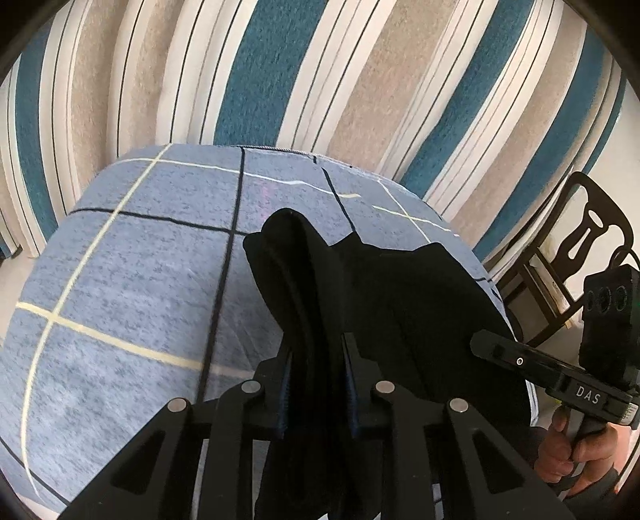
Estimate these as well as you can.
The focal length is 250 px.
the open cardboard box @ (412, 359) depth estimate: Open cardboard box not visible
